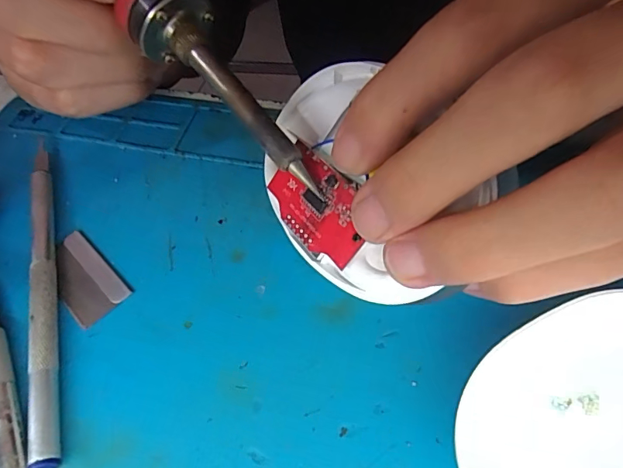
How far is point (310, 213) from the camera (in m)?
0.138
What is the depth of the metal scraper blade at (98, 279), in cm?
15.9
